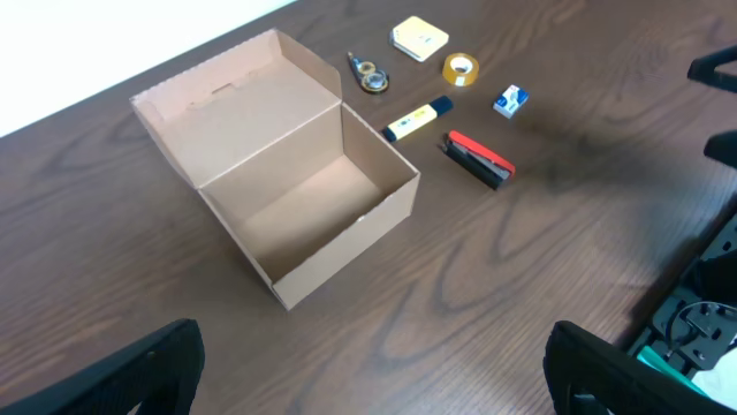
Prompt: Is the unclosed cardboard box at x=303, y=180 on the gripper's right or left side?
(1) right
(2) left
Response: 2

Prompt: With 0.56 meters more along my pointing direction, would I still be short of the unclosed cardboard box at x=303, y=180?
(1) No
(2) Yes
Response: 1

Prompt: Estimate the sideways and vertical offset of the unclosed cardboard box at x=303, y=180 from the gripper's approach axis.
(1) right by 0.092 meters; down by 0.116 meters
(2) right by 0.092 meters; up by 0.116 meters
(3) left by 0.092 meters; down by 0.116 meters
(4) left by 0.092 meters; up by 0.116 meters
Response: 3

